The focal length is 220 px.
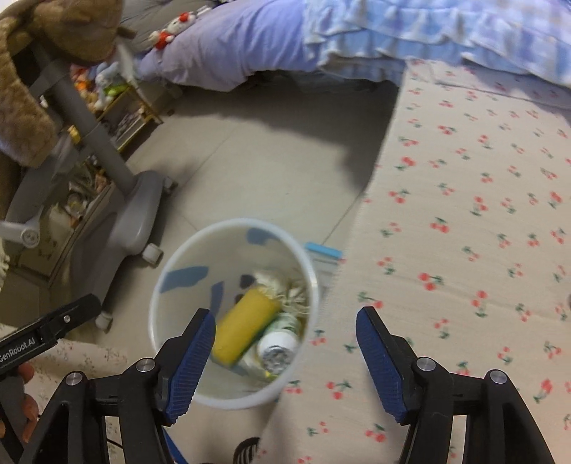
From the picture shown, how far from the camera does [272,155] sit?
751mm

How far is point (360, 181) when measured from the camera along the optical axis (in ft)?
1.922

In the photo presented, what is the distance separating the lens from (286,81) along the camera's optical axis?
0.939m

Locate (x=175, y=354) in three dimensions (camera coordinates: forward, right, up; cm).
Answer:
(7.5, -3.8, -4.1)

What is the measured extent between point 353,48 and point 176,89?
1.431 meters

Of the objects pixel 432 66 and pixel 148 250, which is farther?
pixel 148 250

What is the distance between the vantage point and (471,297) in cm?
13.5

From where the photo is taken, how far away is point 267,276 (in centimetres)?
30.3

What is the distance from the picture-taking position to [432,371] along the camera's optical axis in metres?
0.063

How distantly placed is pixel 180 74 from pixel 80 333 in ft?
4.063

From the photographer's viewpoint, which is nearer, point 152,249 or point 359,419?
point 359,419

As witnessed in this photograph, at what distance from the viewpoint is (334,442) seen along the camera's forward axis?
0.410 feet

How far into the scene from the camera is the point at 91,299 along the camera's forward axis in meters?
0.158

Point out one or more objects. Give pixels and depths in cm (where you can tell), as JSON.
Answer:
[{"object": "sponge", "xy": [246, 321], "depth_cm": 28.1}, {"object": "small foil-topped bottle", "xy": [278, 348], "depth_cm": 19.2}, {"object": "bin", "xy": [196, 303]}]

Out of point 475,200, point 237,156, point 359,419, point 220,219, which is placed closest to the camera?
point 359,419

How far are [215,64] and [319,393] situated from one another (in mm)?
958

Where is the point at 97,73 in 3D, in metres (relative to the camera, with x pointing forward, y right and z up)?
(0.895, -1.060, 0.930)

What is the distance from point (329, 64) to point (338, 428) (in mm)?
525
